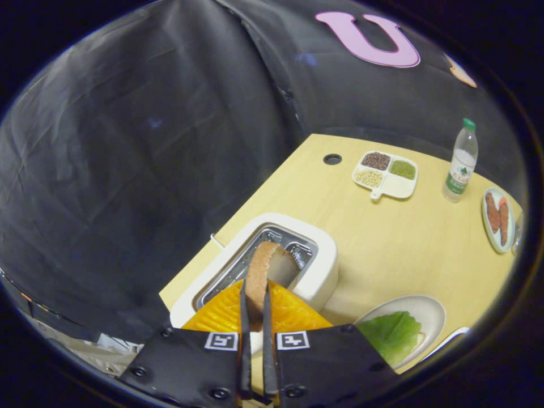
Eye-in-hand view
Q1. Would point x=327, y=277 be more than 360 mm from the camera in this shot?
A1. no

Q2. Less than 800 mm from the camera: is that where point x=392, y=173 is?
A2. yes

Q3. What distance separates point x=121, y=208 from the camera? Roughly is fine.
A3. approximately 493 mm

